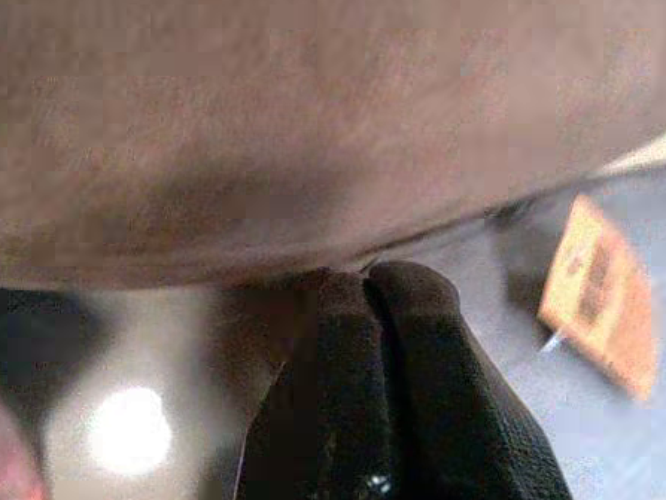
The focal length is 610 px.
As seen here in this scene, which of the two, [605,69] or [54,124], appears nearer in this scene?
[54,124]

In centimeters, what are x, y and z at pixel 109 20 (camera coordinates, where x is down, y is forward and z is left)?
(-5.1, 13.2, 4.9)

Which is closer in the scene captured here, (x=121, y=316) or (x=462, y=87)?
(x=462, y=87)

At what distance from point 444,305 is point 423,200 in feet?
0.33

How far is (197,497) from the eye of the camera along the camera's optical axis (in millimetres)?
505

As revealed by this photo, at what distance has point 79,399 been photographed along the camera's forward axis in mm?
498

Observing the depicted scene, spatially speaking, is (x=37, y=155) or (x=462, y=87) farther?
(x=462, y=87)

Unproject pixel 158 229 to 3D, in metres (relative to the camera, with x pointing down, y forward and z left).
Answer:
(-0.005, 0.154, 0.044)

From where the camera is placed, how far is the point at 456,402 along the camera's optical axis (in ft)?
0.21

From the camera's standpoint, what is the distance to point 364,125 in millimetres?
157

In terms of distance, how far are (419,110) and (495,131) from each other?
0.03 metres

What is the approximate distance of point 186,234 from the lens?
15.7 cm

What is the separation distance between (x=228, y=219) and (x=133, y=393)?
0.40m

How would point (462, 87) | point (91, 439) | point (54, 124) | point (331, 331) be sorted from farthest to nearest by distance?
point (91, 439)
point (462, 87)
point (54, 124)
point (331, 331)

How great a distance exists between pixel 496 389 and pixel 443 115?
0.11 meters

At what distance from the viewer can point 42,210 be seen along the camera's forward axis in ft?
0.47

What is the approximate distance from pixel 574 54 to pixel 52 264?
6.15 inches

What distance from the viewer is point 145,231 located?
0.502ft

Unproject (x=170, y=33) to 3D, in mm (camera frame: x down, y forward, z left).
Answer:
(-49, 136, 37)

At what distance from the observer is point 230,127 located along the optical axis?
5.73 inches

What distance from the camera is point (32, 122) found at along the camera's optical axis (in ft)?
0.44

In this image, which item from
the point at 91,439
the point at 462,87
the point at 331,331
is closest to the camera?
the point at 331,331

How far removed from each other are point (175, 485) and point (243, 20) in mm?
454
